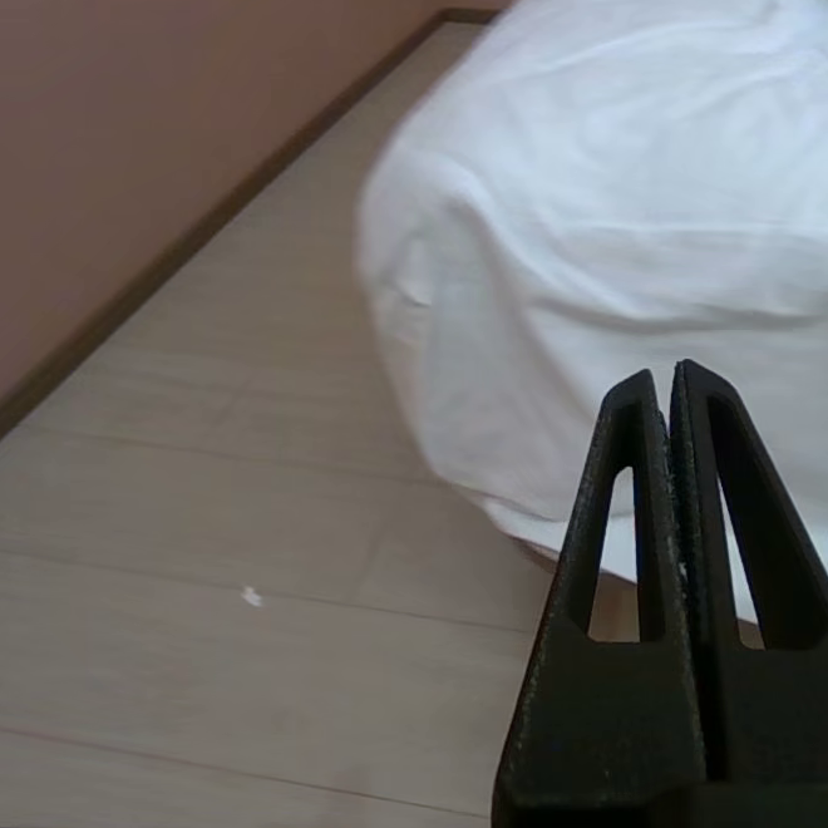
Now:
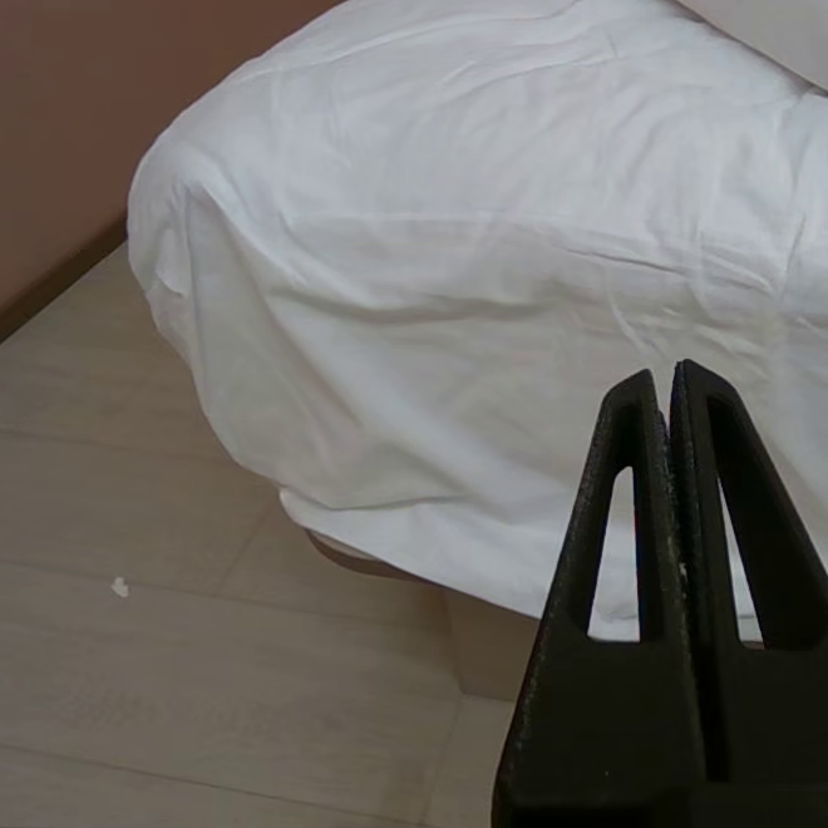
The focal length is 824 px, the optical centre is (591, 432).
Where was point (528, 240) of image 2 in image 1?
[811, 251]
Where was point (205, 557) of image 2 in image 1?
[332, 566]
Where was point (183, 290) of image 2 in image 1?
[428, 300]
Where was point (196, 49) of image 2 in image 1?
[267, 53]
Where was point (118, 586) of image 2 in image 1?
[250, 595]
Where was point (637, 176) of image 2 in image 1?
out of view
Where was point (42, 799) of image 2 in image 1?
[202, 813]
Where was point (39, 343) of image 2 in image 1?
[134, 349]
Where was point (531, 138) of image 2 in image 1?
[798, 148]
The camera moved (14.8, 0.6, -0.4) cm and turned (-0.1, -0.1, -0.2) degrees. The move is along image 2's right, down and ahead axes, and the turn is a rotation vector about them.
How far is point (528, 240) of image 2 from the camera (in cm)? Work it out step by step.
Match in image 1: (811, 251)
Lens distortion: small
Corrected for the turn = (811, 251) rotated by (0.1, 0.1, 0.2) degrees = (813, 250)
Disparity in x = 813 - 528 = 285 px
Pixels from centre = 813 - 591 = 222 px
Depth = (focal length * move right - pixels from centre * move ahead) / disparity = (824 * 14.8 - 222 * (-0.4)) / 285 = (12195.2 - (-88.8)) / 285 = 12284 / 285 = 43.1 cm
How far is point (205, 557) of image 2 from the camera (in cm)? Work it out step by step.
Match in image 1: (332, 566)
Lens distortion: small
Corrected for the turn = (332, 566) rotated by (0.1, 0.1, 0.2) degrees = (333, 564)
Disparity in x = 333 - 205 = 128 px
Pixels from centre = 333 - 591 = -258 px
Depth = (focal length * move right - pixels from centre * move ahead) / disparity = (824 * 14.8 - (-258) * (-0.4)) / 128 = (12195.2 - 103.2) / 128 = 12092 / 128 = 94.5 cm
